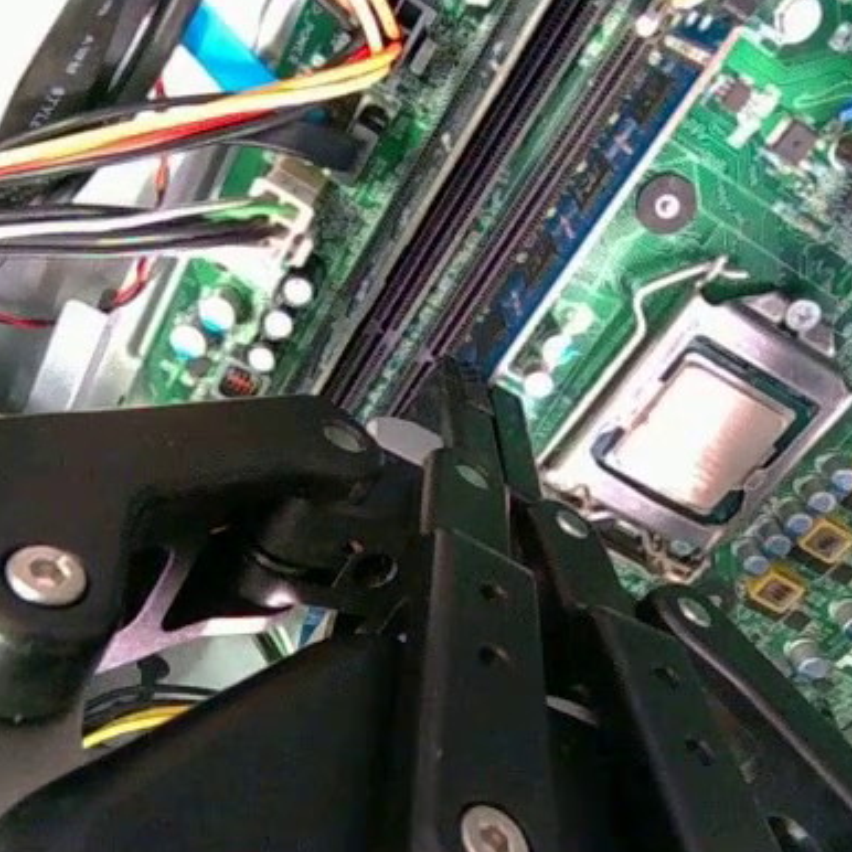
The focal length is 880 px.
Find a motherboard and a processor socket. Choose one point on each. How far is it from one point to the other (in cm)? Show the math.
Motherboard: pixel (762, 219), depth ≈ 17.8 cm
Processor socket: pixel (714, 411), depth ≈ 19.5 cm
Difference in the image plane ≈ 3.8 cm
Depth difference = 19.5 − 17.8 = 1.7 cm
Distance = √(difference in the image plane² + depth difference²) = √(3.8² + 1.7²) = 4.2 cm
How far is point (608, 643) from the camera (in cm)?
9.9
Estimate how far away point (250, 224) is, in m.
0.154
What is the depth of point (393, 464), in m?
0.133
